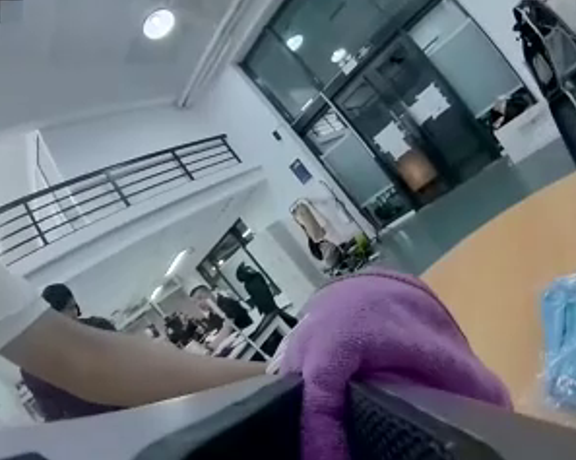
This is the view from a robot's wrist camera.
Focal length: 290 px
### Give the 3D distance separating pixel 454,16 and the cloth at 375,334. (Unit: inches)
190.8 in.

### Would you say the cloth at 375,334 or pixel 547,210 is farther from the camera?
Pixel 547,210.

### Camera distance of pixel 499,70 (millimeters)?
3115 mm.

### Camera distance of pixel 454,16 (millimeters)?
3145 mm.

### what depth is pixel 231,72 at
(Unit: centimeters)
497.0 cm.

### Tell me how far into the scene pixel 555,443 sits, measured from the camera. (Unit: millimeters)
41 mm.

